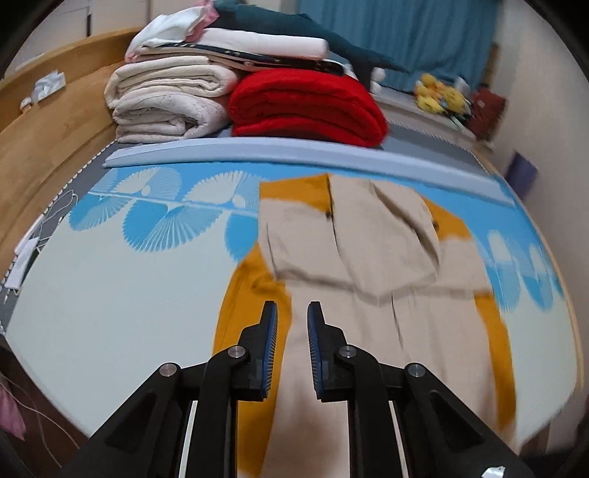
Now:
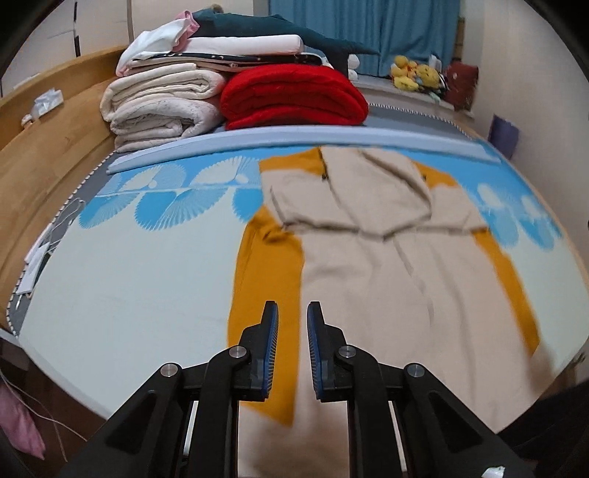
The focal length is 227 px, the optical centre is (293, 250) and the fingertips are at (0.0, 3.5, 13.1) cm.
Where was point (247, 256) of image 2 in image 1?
[232, 305]
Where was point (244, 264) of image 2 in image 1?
[228, 314]
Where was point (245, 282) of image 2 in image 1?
[228, 336]
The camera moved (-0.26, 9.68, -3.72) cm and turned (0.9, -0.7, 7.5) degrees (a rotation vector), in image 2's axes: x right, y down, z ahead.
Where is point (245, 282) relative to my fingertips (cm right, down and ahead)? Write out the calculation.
In image 1: (228, 336)
Lens distortion: too large to triangulate
Depth ≈ 35.0 cm
Right of the camera = (x - centre x) × depth / focal length = (245 - 293) × 35.0 / 227 = -7.4 cm
Down from the camera = (y - centre y) × depth / focal length = (282 - 250) × 35.0 / 227 = 4.9 cm
From the fingertips = (right, down, depth) - fingertips = (-7.4, 4.9, 35.0) - (0.0, 3.5, 13.1) = (-7.4, 1.4, 21.9) cm
Between the fingers? no
